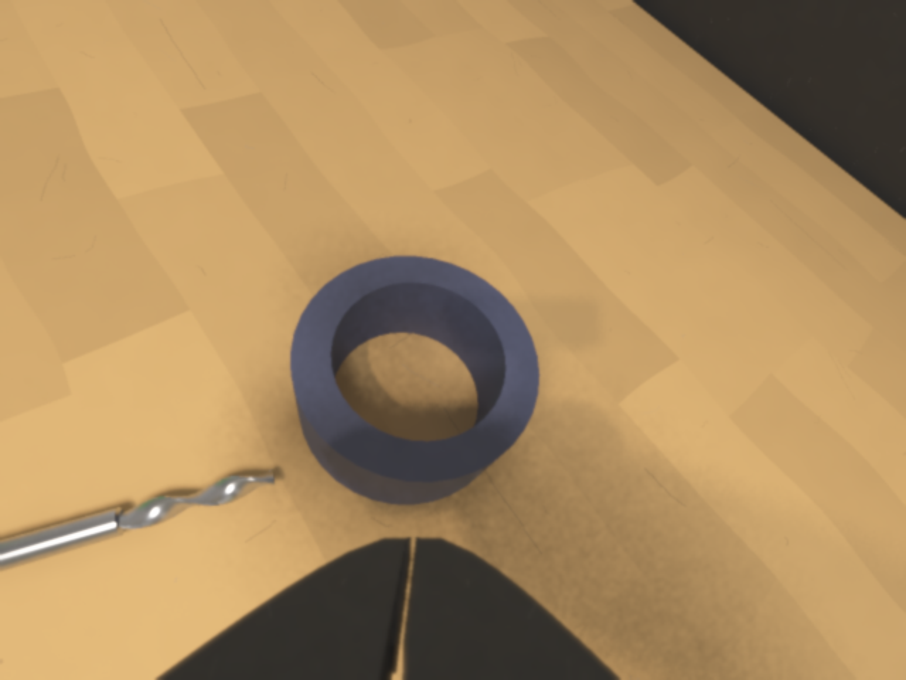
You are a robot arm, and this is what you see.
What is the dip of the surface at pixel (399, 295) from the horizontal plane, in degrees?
90
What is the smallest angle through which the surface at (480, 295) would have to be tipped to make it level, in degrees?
0
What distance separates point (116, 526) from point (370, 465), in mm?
102
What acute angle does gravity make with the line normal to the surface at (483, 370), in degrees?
90
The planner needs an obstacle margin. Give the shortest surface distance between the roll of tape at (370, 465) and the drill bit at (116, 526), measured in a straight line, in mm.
18
